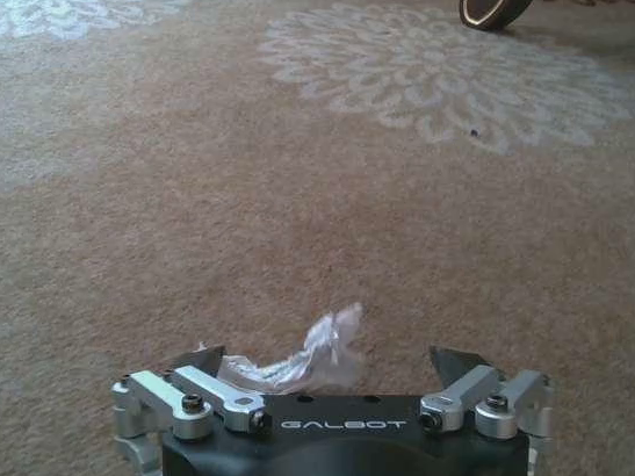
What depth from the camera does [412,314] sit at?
0.868 feet

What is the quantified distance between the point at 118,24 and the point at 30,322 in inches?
18.36

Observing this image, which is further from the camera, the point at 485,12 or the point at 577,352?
the point at 485,12

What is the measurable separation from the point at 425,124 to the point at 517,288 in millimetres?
206

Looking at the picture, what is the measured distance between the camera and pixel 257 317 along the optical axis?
9.94 inches

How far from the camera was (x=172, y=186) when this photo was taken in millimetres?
334

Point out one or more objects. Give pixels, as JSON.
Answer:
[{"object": "crumpled clear wrapper", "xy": [298, 360]}]

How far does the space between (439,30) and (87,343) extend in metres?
0.617

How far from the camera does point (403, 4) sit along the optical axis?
0.734m

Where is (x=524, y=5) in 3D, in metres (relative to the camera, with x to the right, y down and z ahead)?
(0.285, -0.322, 0.638)

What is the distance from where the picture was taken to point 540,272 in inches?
11.77

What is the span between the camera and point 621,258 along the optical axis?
31.7 centimetres

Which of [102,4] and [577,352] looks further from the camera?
[102,4]

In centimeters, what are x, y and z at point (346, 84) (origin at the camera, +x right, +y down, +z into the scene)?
(3.1, -16.4, 48.9)

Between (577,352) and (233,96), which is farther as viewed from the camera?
(233,96)

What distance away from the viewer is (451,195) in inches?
13.97

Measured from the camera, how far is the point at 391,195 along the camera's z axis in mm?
348

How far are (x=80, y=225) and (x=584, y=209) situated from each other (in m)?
0.369
